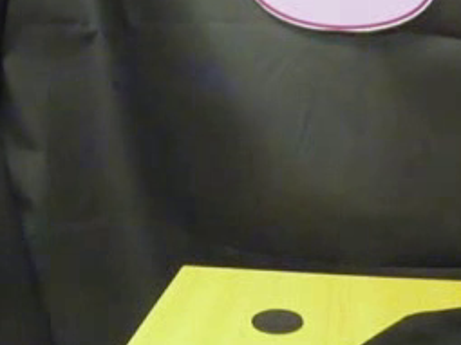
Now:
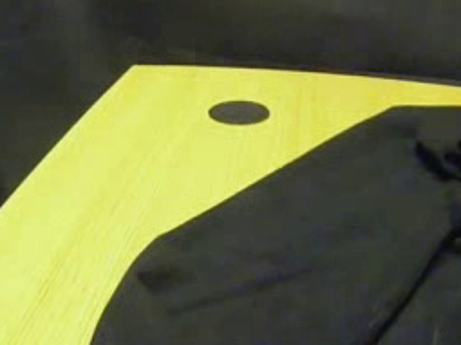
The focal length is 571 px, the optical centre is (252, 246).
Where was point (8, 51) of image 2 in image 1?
[69, 233]
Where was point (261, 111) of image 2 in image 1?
[296, 319]
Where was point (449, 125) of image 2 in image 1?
[455, 325]
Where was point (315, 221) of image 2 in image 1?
out of view
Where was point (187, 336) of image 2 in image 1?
out of view
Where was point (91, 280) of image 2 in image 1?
out of view
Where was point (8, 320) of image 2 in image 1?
out of view
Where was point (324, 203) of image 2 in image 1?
out of view
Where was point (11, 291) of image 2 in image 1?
out of view
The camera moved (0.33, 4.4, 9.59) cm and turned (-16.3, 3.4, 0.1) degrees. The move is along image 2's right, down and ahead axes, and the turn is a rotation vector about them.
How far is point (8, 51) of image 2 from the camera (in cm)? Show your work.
Match in image 1: (69, 233)
Lens distortion: too large to triangulate
Depth ≈ 66.4 cm
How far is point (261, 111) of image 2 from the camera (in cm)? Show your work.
Match in image 1: (296, 319)
Lens distortion: too large to triangulate
Depth ≈ 46.2 cm
